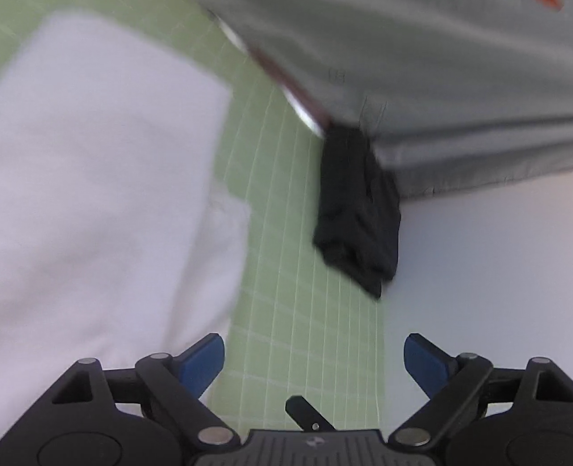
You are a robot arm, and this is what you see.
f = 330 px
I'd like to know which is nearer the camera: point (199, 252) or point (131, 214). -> point (131, 214)
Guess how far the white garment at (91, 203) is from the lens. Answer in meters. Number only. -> 0.205
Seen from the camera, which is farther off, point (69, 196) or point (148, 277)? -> point (148, 277)
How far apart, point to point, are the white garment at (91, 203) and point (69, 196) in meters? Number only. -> 0.019
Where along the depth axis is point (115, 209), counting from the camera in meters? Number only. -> 0.220
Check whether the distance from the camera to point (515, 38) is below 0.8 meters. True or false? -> True
